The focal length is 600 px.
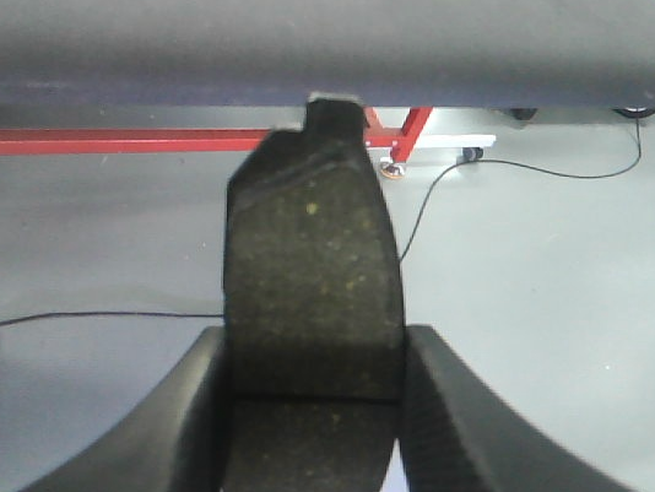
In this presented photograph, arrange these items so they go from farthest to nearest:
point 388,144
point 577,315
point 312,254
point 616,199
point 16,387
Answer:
point 616,199 > point 388,144 > point 577,315 > point 16,387 > point 312,254

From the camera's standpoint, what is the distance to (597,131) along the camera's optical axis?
214.2 cm

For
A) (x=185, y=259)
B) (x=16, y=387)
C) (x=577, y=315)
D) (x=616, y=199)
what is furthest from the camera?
(x=616, y=199)

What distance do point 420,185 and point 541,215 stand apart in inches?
14.66

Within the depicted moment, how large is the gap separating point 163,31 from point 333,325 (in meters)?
0.529

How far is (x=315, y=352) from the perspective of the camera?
0.115 meters

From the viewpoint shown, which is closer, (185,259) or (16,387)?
(16,387)

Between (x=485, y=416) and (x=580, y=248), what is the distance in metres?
1.810

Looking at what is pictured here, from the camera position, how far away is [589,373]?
4.869ft

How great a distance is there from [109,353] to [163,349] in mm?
106

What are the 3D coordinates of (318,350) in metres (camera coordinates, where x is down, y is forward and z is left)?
(0.020, 0.114, 0.002)

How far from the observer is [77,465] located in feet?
0.247

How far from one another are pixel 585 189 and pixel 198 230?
4.024ft

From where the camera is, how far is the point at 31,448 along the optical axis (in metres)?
1.098

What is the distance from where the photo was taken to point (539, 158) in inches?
78.51

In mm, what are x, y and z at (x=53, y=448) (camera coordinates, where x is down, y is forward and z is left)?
(364, 1106, 494)

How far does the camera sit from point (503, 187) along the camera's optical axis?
1.858 m

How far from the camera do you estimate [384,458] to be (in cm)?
12.1

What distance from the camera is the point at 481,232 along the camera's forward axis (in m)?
1.715

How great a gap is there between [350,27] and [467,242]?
111.5 cm

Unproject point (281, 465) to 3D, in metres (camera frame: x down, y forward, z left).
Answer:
(0.043, 0.121, 0.009)

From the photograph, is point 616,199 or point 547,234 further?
point 616,199

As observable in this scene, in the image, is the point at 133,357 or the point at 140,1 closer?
the point at 140,1
